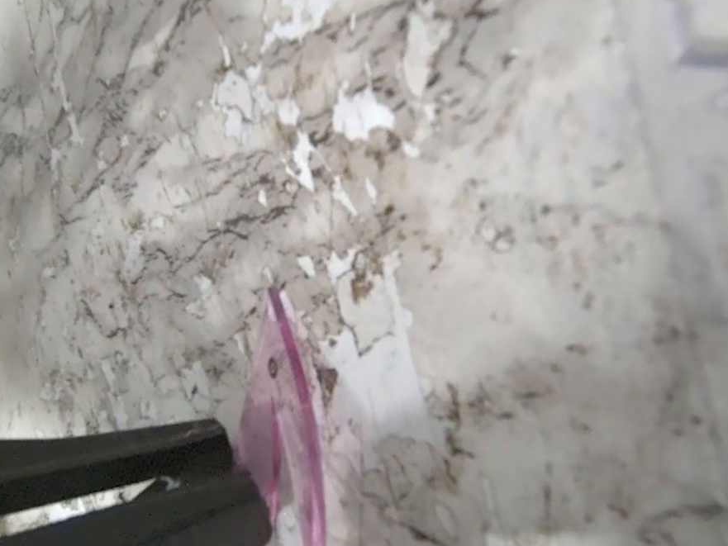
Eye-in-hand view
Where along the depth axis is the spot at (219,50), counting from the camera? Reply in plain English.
The range from the camera to the spot at (219,50) is 12.0cm.
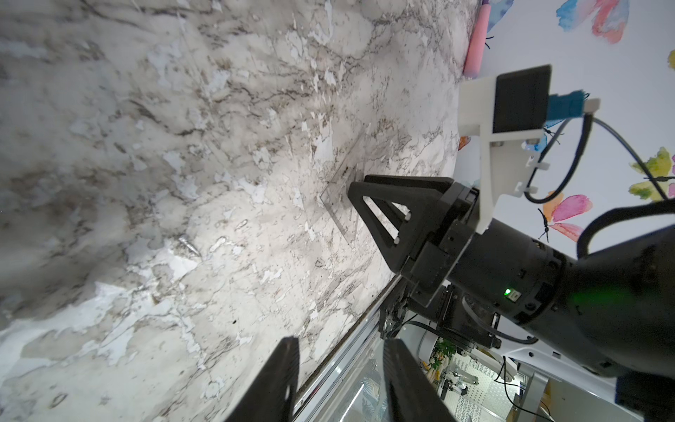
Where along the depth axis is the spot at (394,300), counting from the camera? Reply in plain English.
The range from the camera to the spot at (394,300) is 38.3cm.
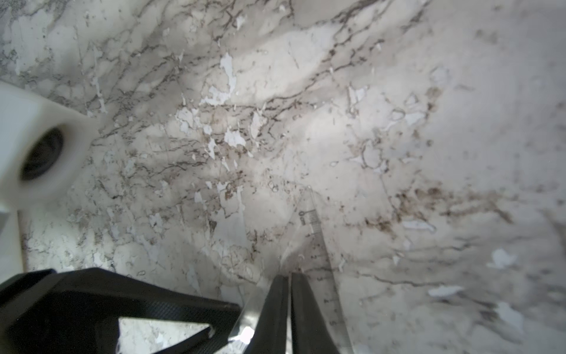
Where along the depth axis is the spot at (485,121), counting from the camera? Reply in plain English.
The range from the camera to the spot at (485,121) is 7.1cm.
